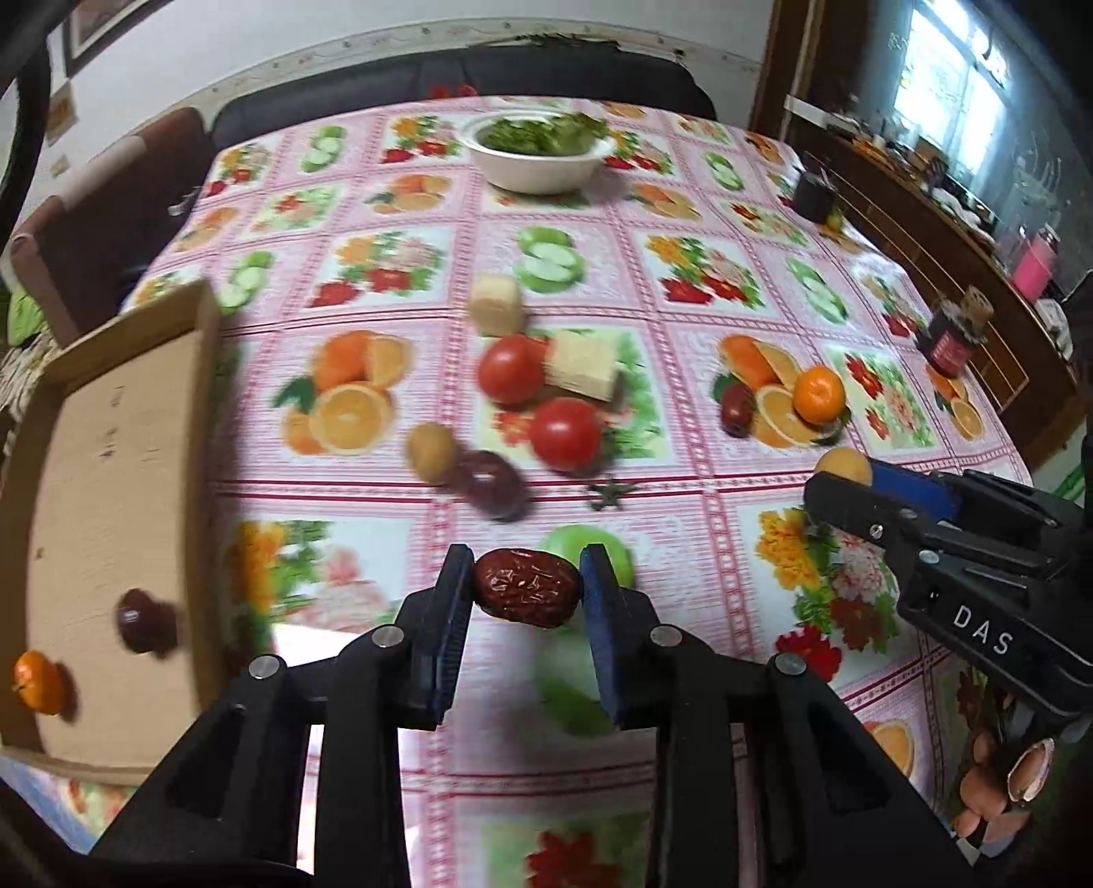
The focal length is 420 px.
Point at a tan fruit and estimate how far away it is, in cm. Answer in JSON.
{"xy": [430, 449], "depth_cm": 16.8}
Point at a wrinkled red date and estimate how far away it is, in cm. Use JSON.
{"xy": [529, 587], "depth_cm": 10.9}
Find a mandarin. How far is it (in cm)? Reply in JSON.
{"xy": [817, 393], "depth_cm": 19.3}
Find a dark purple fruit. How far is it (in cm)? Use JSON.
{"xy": [493, 485], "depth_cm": 16.2}
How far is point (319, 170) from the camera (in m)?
0.359
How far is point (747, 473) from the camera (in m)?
0.192
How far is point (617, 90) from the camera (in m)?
1.011
